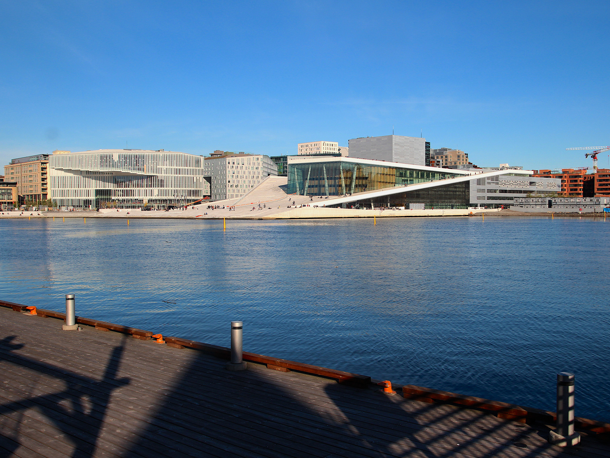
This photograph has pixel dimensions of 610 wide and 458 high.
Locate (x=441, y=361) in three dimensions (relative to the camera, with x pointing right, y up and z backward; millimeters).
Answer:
(3418, -3322, -12077)

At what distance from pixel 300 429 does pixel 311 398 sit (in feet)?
3.36

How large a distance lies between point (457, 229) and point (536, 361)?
208ft

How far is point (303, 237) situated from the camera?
5547cm

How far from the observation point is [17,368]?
8.61 m

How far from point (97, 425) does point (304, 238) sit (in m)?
46.8

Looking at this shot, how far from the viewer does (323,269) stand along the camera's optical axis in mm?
29291

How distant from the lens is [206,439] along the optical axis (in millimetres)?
5883

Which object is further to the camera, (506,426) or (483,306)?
(483,306)

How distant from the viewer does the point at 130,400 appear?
713 cm

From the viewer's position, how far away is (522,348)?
1333 cm

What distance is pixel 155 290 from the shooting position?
22928mm

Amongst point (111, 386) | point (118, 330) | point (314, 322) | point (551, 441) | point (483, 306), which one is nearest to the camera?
point (551, 441)

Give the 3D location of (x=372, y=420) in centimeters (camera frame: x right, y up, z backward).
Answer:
(89, -252, -636)

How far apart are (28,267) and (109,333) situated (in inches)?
974

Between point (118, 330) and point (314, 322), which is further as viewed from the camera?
point (314, 322)

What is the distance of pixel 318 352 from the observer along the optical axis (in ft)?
41.4

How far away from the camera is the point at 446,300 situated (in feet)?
66.4

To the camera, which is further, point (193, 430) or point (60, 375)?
point (60, 375)

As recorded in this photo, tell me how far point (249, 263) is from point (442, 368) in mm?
22159

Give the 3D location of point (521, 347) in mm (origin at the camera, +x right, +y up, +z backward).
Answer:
(6083, -3315, -13454)

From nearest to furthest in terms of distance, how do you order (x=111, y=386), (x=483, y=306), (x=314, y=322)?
1. (x=111, y=386)
2. (x=314, y=322)
3. (x=483, y=306)

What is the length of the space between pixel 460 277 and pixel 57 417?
75.6ft
